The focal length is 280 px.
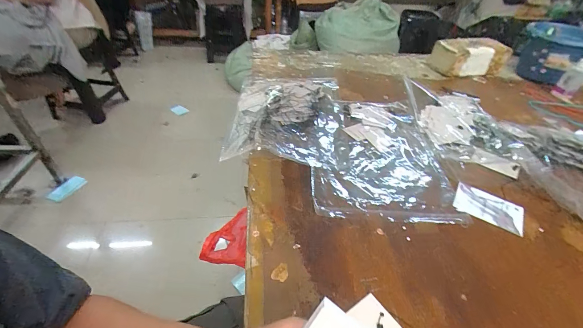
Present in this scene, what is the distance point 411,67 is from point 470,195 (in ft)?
1.723

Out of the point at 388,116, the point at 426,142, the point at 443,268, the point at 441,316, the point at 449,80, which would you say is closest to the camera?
the point at 441,316

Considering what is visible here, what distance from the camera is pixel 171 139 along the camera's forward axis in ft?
5.505

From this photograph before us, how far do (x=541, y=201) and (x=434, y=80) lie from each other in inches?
18.14

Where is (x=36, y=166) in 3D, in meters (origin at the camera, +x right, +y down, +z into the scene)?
(-1.185, 0.009, 1.306)

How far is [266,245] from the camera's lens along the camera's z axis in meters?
0.392

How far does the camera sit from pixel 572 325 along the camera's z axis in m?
0.338

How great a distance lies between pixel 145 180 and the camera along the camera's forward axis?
1.647 metres

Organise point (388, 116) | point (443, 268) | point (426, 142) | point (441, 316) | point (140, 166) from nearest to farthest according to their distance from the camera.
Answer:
1. point (441, 316)
2. point (443, 268)
3. point (426, 142)
4. point (388, 116)
5. point (140, 166)

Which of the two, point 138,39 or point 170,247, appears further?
point 138,39

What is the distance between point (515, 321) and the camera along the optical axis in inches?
13.34

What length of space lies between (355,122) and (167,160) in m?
1.309

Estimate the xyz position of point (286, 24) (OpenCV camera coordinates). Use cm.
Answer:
(-4.0, -120.4, 242.4)

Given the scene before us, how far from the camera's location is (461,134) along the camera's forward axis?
23.29 inches

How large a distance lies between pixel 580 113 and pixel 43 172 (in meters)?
1.993

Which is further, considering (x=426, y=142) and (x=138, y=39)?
(x=138, y=39)

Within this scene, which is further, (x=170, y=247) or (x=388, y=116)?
(x=170, y=247)

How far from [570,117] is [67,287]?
1.038m

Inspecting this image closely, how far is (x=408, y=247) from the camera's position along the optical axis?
40.5cm

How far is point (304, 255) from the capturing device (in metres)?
0.383

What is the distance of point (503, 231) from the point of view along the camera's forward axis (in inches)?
17.11

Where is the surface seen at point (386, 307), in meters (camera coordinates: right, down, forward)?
(0.115, 0.174, 0.341)

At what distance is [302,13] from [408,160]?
79.63 inches
